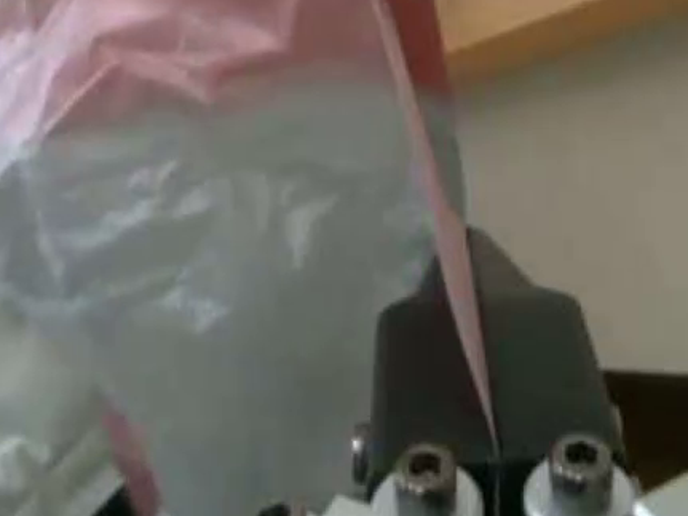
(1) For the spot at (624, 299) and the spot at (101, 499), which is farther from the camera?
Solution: The spot at (101, 499)
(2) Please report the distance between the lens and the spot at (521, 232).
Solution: 17.3 inches
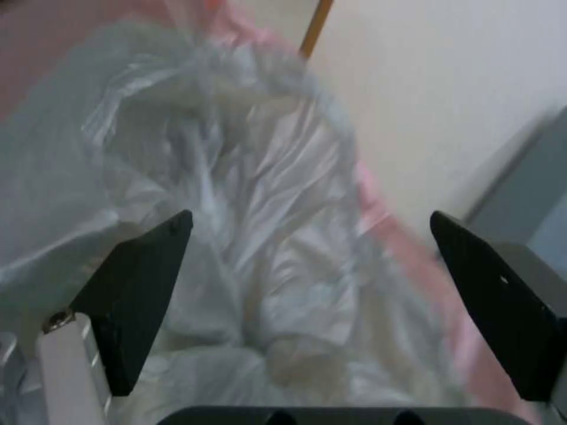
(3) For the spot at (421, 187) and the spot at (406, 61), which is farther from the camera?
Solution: The spot at (421, 187)
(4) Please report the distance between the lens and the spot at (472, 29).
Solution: 27.2 inches
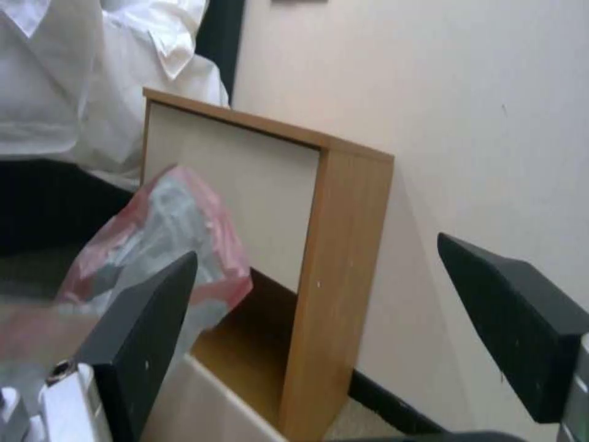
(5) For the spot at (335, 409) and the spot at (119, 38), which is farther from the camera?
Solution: The spot at (335, 409)
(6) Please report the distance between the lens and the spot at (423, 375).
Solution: 26.2 inches
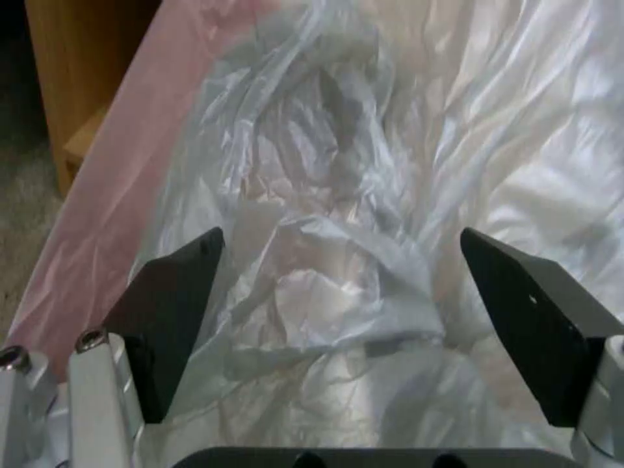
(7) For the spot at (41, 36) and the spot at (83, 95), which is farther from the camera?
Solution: The spot at (83, 95)
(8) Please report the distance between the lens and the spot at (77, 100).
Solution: 15.6 inches
